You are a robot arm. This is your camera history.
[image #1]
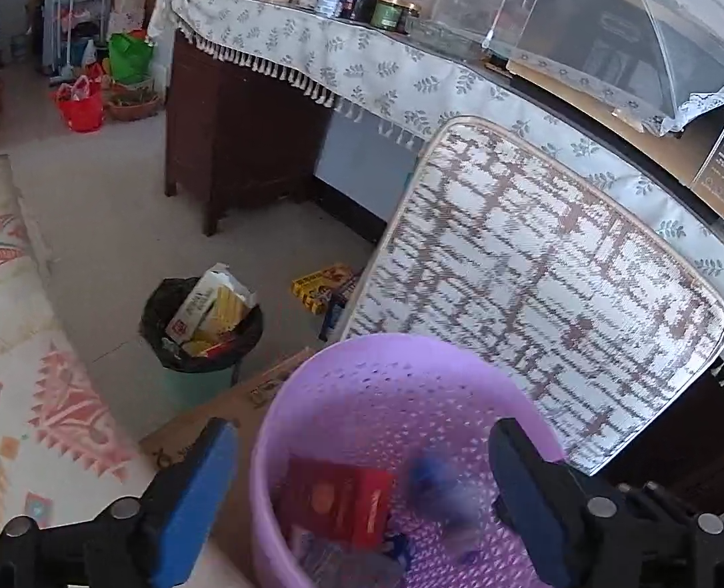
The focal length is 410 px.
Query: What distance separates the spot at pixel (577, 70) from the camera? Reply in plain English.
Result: The range from the camera to the spot at pixel (577, 70) is 533 millimetres.
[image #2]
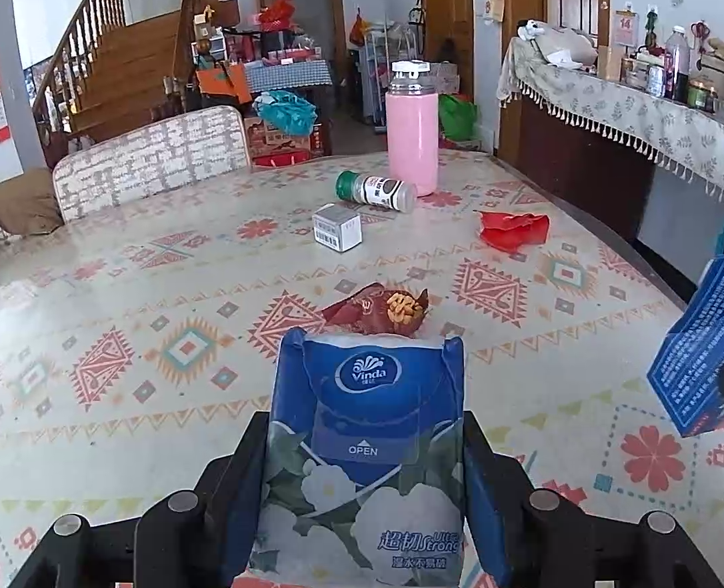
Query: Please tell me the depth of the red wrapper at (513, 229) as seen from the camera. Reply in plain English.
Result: The red wrapper at (513, 229) appears at a camera distance of 435 millimetres.
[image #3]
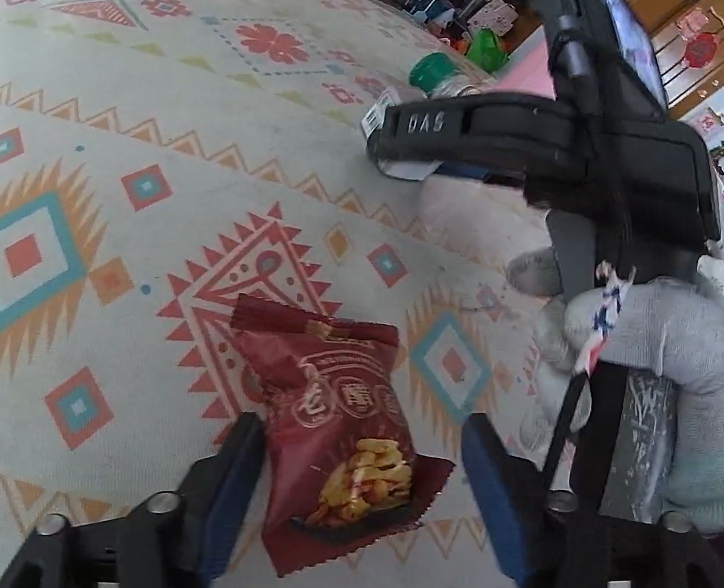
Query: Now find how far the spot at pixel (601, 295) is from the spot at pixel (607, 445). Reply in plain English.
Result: The spot at pixel (607, 445) and the spot at pixel (601, 295) sit about 52 millimetres from each other.
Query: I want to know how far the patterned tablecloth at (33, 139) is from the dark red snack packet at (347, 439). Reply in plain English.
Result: distance from the patterned tablecloth at (33, 139) to the dark red snack packet at (347, 439) is roughly 172 millimetres
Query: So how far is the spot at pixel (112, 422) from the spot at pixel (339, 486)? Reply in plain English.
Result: The spot at pixel (112, 422) and the spot at pixel (339, 486) are 71 millimetres apart.
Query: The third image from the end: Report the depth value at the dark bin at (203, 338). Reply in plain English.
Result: The camera is separated from the dark bin at (203, 338) by 896 millimetres.
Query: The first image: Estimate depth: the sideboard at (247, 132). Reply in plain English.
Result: The sideboard at (247, 132) is at a depth of 1311 millimetres.
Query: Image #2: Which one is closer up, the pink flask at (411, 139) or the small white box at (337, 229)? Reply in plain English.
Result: Out of the pink flask at (411, 139) and the small white box at (337, 229), closest to the camera is the small white box.
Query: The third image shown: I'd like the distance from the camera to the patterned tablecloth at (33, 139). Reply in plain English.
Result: The range from the camera to the patterned tablecloth at (33, 139) is 123 millimetres.
